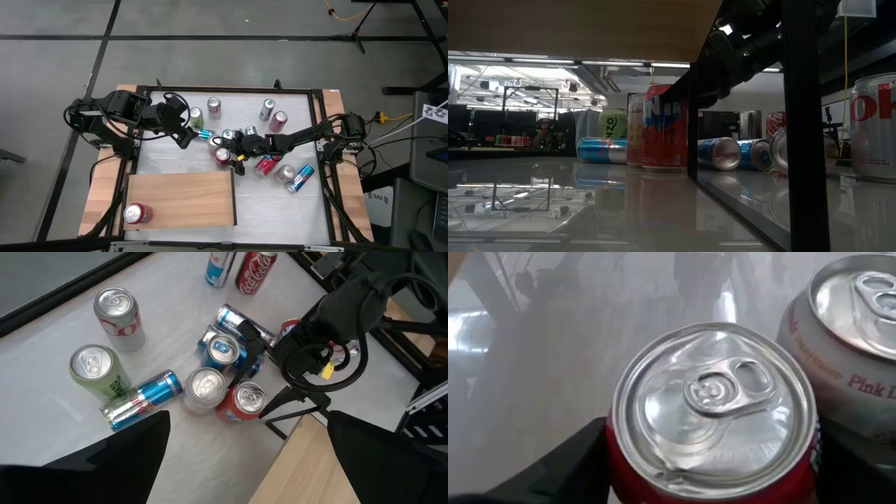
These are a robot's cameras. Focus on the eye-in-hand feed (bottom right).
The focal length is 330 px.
Looking at the silver pull-tab lid seen at 713,429, how wide is it?
a: 30 millimetres
b: 17 millimetres
c: 96 millimetres
d: 54 millimetres
d
